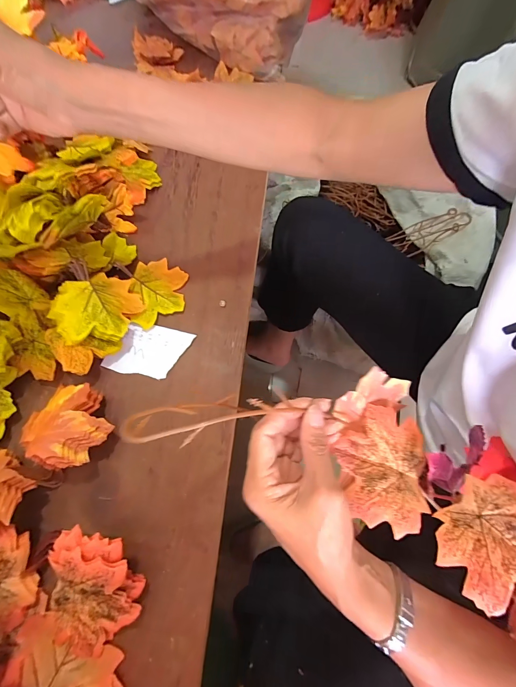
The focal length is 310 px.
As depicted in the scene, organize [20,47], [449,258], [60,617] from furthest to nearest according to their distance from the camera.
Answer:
[449,258]
[60,617]
[20,47]

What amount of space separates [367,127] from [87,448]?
40.0 centimetres

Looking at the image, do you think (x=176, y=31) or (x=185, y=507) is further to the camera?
(x=176, y=31)

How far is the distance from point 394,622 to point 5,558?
0.321 m

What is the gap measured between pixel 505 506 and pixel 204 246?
420 mm

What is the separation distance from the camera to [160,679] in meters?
0.268

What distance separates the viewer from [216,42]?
574 millimetres

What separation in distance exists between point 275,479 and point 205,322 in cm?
23.2

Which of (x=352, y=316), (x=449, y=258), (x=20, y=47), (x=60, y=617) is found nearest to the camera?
(x=20, y=47)

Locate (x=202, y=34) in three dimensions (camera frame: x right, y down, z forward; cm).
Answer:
(-10.4, -58.7, 59.5)

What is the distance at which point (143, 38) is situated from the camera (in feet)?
2.001

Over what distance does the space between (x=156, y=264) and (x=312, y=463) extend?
32.9 centimetres

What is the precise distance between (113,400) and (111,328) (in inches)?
3.30

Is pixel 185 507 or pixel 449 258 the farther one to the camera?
pixel 449 258

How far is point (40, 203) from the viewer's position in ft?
1.270

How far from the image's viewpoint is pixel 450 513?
0.780 feet

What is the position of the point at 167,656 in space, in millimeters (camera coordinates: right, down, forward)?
(-79, 272, 273)

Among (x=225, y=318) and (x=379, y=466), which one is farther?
(x=225, y=318)

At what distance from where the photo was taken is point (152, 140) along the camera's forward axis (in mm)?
294

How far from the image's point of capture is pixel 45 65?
24.0cm

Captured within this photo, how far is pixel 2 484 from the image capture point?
29.1 centimetres

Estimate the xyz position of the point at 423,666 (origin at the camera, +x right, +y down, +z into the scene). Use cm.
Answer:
(11.4, 22.3, 21.6)

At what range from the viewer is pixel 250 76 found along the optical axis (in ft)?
1.848
